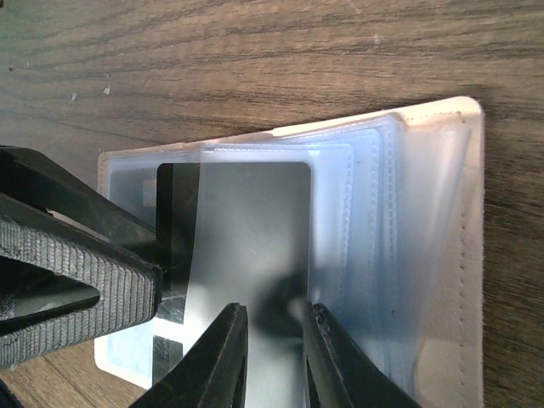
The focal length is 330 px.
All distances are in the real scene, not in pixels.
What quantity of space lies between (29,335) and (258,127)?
0.301ft

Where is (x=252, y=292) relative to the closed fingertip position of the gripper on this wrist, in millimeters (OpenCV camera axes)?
(-7, -6, 9)

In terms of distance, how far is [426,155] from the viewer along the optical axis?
80 mm

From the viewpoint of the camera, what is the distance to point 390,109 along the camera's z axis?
0.092 metres

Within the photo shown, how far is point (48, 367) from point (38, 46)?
7.85 inches

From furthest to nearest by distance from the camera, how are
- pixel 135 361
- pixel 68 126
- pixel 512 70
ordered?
pixel 68 126 → pixel 135 361 → pixel 512 70

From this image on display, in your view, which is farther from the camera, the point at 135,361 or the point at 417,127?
the point at 135,361

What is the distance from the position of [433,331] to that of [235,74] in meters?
0.105

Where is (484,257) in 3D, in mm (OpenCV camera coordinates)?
(52, 13, 80)

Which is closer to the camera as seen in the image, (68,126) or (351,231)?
(351,231)

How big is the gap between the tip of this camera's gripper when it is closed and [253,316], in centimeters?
1.1

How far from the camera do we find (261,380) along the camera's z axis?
0.103m

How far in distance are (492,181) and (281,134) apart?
2.34 inches

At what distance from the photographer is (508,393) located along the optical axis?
77 mm

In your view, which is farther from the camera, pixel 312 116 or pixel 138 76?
pixel 138 76

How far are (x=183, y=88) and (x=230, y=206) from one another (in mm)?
63

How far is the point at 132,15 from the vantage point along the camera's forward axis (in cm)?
15.8

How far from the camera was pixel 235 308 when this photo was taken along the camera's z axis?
8.9cm

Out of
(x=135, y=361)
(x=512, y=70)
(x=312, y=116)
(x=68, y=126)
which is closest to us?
(x=512, y=70)

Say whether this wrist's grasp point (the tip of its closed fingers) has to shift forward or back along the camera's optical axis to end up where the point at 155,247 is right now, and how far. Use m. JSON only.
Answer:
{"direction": "forward", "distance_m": 0.025}

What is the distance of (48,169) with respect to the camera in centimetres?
12.2

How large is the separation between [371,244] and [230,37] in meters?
0.093

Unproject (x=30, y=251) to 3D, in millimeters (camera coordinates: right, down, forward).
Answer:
(-61, 12, 84)

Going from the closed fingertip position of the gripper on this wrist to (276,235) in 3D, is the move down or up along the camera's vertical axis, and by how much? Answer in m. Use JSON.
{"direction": "up", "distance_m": 0.025}

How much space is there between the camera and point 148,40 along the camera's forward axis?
0.151 m

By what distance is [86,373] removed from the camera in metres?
0.172

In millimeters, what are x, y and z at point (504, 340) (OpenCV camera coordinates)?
(55, 32, 77)
